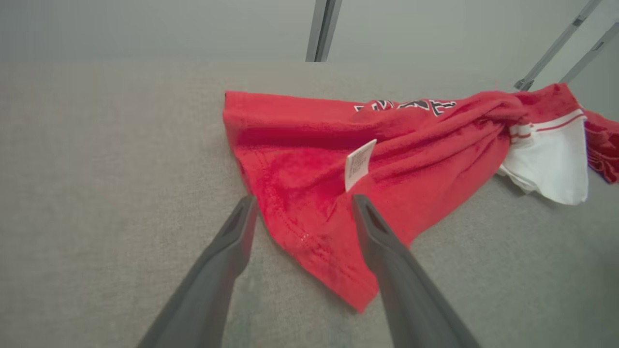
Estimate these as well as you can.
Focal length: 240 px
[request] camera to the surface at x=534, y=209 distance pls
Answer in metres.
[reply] Estimated at 0.240 meters.
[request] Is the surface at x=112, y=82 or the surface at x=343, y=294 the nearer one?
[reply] The surface at x=343, y=294 sits closer.
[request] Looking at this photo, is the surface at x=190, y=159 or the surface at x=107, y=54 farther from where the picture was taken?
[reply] Probably the surface at x=107, y=54.
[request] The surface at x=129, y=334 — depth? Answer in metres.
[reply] The surface at x=129, y=334 sits about 0.119 meters away.
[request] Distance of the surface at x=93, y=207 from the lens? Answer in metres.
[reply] Roughly 0.153 meters.
